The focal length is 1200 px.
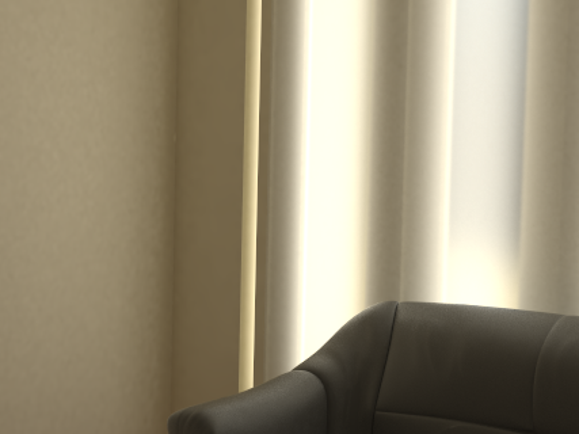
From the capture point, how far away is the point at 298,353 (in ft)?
14.4

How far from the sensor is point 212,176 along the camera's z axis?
4.61 meters

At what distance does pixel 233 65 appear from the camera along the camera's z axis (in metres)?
4.51

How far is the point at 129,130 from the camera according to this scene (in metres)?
4.51

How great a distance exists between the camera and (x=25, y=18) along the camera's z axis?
4.05 m

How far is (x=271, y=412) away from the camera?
3.51 metres

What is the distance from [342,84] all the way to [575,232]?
0.96 m

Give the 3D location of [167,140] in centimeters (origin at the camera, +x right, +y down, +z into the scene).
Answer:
(-48, -30, 468)

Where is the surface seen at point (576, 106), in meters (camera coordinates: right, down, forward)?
(0.85, -0.33, 3.69)

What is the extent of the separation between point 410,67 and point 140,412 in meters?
1.73

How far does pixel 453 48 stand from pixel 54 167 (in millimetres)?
1440

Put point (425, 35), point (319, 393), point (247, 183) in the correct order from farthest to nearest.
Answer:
point (247, 183), point (425, 35), point (319, 393)

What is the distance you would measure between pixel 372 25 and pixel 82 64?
1.05 metres

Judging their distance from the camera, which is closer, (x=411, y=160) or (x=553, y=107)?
(x=553, y=107)

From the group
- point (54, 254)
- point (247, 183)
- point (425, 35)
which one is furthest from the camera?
point (247, 183)

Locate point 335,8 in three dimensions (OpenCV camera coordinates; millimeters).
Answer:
(159, -722, 4185)

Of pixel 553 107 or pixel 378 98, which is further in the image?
pixel 378 98

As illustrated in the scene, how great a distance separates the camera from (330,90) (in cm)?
422

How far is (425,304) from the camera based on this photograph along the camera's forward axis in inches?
150

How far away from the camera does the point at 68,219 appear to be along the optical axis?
4306 millimetres

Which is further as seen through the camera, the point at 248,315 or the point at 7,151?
the point at 248,315

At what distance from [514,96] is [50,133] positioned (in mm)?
1585

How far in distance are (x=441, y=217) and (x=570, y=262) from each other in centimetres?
45
